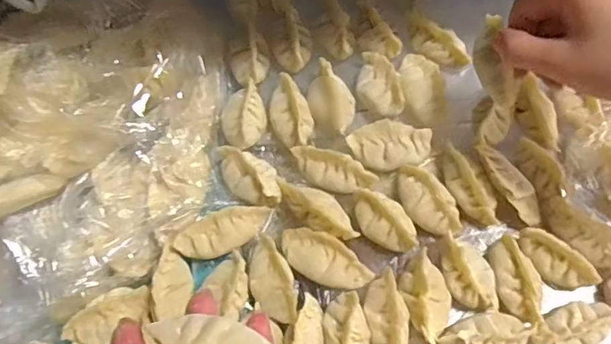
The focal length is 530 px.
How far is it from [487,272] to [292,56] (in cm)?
21.3

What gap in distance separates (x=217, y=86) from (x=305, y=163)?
0.091 m

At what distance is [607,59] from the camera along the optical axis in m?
0.262

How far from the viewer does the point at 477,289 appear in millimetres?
337

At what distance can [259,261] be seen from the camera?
362 mm

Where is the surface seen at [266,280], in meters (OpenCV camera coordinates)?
(-0.026, 0.071, 0.354)

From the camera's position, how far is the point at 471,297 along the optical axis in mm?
341

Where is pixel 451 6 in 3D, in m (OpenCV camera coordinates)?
(0.128, -0.145, 0.460)

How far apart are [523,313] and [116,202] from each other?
0.910 feet

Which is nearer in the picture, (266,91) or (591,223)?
(591,223)

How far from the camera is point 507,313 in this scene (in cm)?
34.4

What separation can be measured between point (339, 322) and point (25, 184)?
22.0 cm

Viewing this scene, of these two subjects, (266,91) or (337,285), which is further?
(266,91)

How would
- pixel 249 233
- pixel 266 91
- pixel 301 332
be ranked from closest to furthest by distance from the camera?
pixel 301 332 < pixel 249 233 < pixel 266 91

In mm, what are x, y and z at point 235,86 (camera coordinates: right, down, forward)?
(-54, -66, 417)

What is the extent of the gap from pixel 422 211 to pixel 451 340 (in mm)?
87

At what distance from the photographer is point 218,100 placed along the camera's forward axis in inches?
15.77

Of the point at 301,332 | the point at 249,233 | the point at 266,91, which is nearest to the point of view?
the point at 301,332

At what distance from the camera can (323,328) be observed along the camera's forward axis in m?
0.341

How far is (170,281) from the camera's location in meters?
0.357

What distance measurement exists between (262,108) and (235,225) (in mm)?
92

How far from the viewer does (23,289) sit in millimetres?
340
